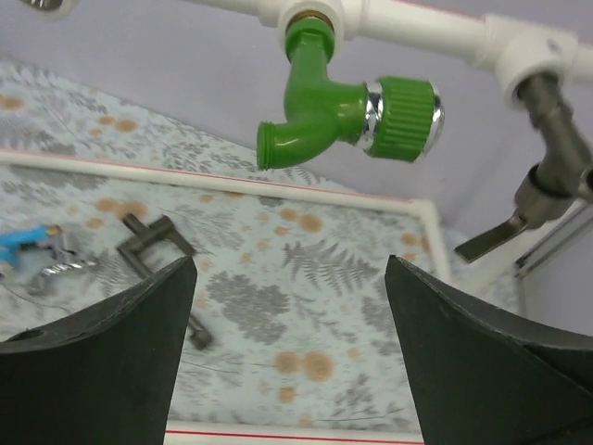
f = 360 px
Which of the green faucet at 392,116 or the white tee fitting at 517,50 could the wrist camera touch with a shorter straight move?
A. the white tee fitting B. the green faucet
B
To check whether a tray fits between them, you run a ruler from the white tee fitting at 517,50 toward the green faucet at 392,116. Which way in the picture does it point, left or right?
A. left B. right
A
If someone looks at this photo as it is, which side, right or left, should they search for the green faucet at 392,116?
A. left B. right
B
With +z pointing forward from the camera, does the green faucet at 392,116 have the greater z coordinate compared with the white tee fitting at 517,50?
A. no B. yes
A
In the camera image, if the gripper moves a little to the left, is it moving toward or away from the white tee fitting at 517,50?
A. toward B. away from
B
